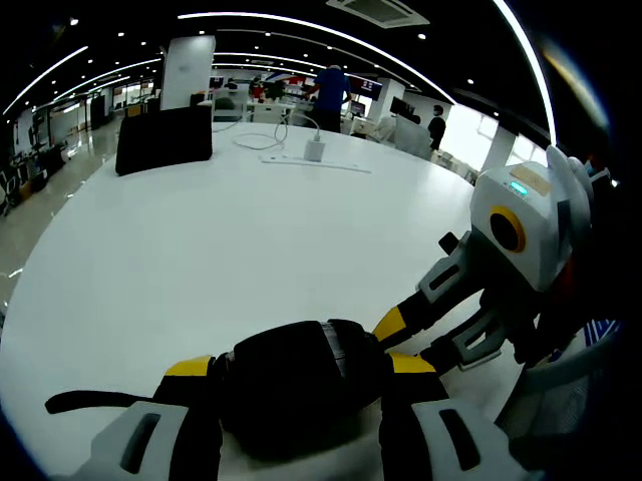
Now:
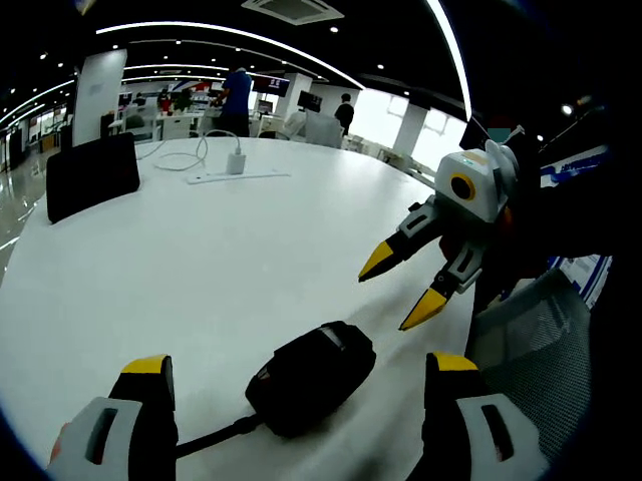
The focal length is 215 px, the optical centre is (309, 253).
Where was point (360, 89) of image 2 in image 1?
[452, 104]
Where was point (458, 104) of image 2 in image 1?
[544, 133]
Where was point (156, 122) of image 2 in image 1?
[247, 107]
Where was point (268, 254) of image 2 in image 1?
[322, 241]
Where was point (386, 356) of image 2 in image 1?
hidden
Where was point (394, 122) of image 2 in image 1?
[484, 144]
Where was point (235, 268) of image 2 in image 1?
[281, 247]
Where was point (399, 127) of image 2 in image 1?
[488, 150]
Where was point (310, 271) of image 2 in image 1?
[363, 270]
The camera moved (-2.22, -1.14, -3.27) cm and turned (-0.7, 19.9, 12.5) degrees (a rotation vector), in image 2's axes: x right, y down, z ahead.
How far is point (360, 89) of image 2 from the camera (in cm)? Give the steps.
In image 1: (452, 104)
Lens distortion: too large to triangulate
Estimated depth ≈ 480.7 cm
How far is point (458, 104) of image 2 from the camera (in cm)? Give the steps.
In image 1: (544, 133)
Lens distortion: too large to triangulate
Estimated depth ≈ 312.0 cm
